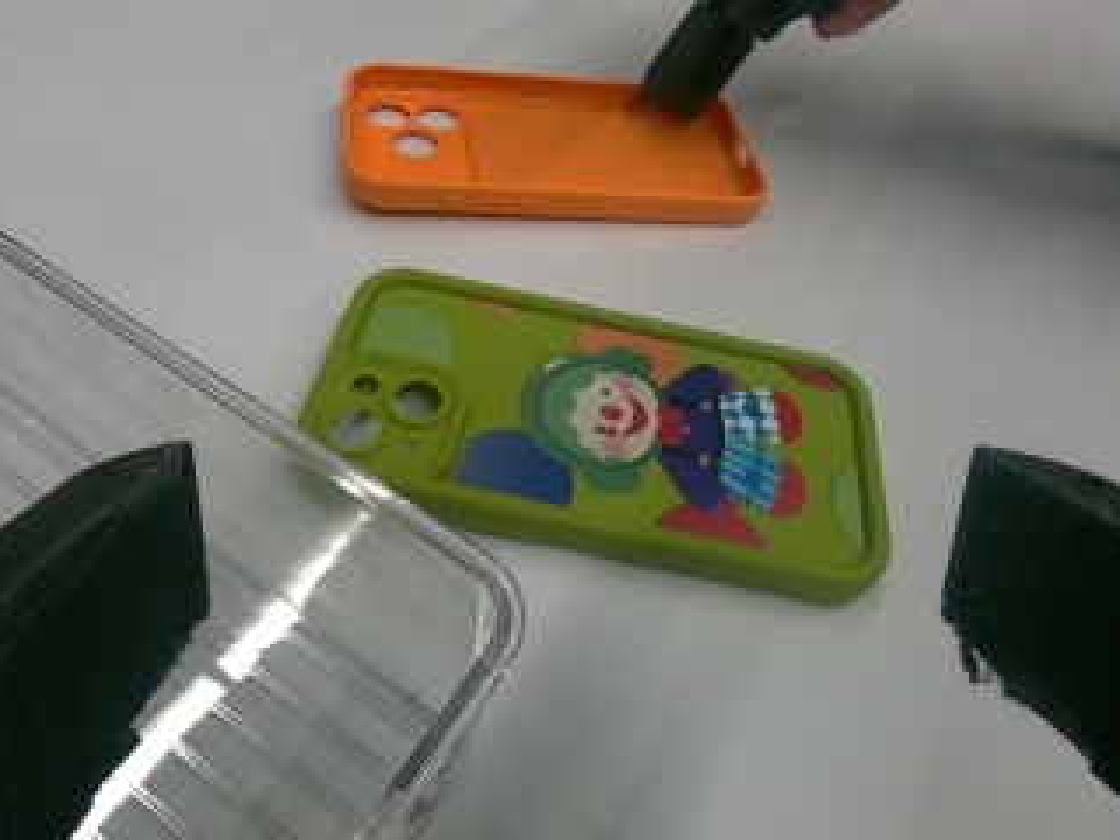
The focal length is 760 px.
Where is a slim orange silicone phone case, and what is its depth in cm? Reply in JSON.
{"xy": [467, 141], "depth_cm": 28.7}
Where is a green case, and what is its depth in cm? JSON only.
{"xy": [617, 435], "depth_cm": 19.9}
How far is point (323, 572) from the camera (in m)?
0.179
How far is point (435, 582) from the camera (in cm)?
18.0
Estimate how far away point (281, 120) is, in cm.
28.7
